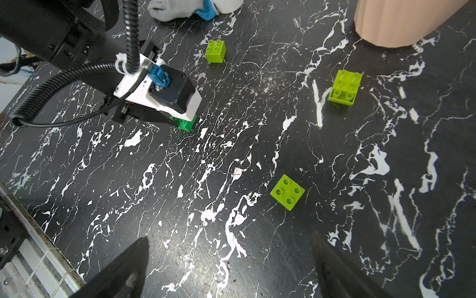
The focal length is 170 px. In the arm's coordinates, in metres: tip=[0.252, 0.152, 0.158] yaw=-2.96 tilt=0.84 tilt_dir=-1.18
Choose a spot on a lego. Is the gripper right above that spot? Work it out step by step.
Lego: at (346, 83)
Going straight down, the gripper lands at: (256, 229)
Offset right in the picture ≈ 0.141 m
Offset up in the picture ≈ 0.185 m
Picture right, in the arm's axes = (cos(yaw), sin(yaw)) = (cos(-2.96), sin(-2.96)) = (-0.984, -0.181)
Picture up, in the arm's axes = (-sin(yaw), cos(yaw)) = (0.181, -0.984)
Move = offset right × picture right + offset up × picture up = 0.141 × (-0.984, -0.181) + 0.185 × (0.181, -0.984) = (-0.105, -0.208) m
Target = tip + move = (0.252, 0.152) + (-0.105, -0.208) = (0.147, -0.056) m
Distance to move = √((-0.105)² + (-0.208)²) = 0.233 m
Lined up (within 0.02 m)? 0.233 ≥ 0.02, so no
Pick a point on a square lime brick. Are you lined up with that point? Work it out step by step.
Square lime brick: at (286, 191)
Going straight down, the gripper lands at: (256, 229)
Offset right in the picture ≈ 0.043 m
Offset up in the picture ≈ 0.044 m
Picture right, in the arm's axes = (cos(yaw), sin(yaw)) = (cos(-2.96), sin(-2.96)) = (-0.984, -0.181)
Picture up, in the arm's axes = (-sin(yaw), cos(yaw)) = (0.181, -0.984)
Move = offset right × picture right + offset up × picture up = 0.043 × (-0.984, -0.181) + 0.044 × (0.181, -0.984) = (-0.034, -0.051) m
Target = tip + move = (0.252, 0.152) + (-0.034, -0.051) = (0.218, 0.101) m
Distance to move = √((-0.034)² + (-0.051)²) = 0.061 m
Lined up (within 0.02 m)? 0.061 ≥ 0.02, so no
